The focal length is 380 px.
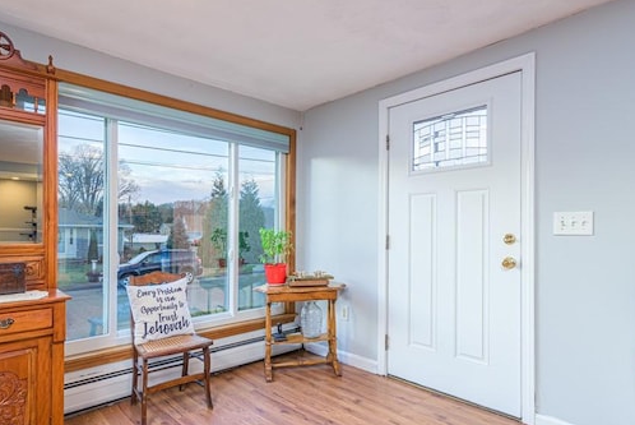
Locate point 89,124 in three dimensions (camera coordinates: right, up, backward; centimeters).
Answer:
(-149, 57, -245)

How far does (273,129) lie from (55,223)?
6.26 ft

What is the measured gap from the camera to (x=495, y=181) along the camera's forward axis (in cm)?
239

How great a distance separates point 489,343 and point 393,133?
161 centimetres

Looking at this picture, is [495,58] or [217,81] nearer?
[495,58]

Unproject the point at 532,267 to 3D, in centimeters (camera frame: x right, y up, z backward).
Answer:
(122, -32, -221)

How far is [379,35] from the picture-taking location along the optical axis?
7.46ft

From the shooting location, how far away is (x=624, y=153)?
194 cm

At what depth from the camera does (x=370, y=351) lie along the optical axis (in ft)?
9.95

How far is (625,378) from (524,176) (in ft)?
3.70

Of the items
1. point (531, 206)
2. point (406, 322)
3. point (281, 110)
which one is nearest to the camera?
point (531, 206)

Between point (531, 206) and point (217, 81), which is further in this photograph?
point (217, 81)

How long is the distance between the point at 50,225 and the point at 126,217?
59 centimetres

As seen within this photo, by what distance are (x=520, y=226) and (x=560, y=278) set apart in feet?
1.15

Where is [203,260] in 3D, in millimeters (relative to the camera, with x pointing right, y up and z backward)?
(-934, -398, -3045)

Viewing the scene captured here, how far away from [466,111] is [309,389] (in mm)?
2183

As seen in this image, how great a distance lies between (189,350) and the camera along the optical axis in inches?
90.2

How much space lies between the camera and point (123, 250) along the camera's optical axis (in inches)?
102

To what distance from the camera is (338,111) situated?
11.1ft

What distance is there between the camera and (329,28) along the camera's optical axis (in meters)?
2.19

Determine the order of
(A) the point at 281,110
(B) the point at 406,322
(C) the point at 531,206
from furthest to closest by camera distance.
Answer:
1. (A) the point at 281,110
2. (B) the point at 406,322
3. (C) the point at 531,206

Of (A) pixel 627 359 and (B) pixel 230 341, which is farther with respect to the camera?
(B) pixel 230 341

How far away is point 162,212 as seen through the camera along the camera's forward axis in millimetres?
2792
